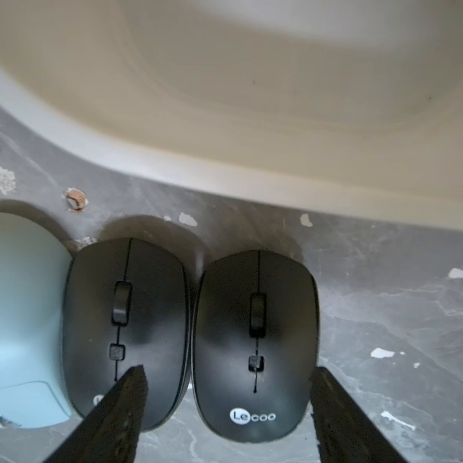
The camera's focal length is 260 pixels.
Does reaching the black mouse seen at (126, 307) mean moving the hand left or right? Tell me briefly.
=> The black mouse seen at (126, 307)? left.
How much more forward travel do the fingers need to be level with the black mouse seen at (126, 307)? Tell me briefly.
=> Close to 1.9 cm.
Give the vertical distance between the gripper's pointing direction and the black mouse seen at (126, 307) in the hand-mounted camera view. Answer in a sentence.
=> Offset is 1.5 cm up.
